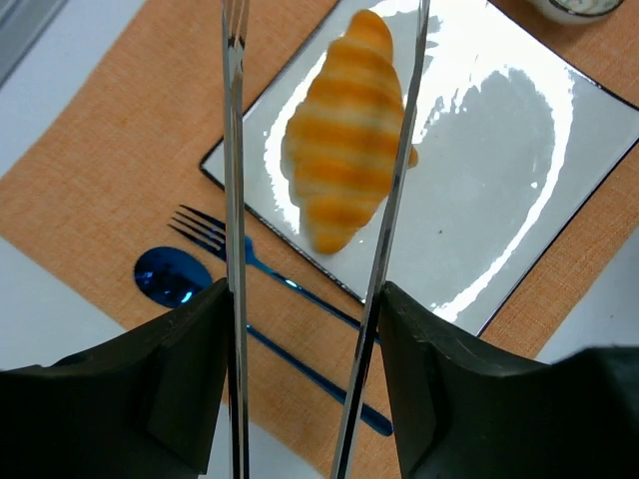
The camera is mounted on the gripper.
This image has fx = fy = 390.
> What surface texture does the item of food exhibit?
Its surface has rounded ridges running across it.
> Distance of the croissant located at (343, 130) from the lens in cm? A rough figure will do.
23 centimetres
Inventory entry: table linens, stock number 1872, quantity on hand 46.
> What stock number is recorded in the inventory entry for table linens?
The recorded stock number is 1872.
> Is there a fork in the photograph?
Yes, there is.
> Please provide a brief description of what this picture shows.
A gripper is positioned above a croissant on a white plate, with a dark blue fork and spoon lying beside it on an orange-brown placemat.
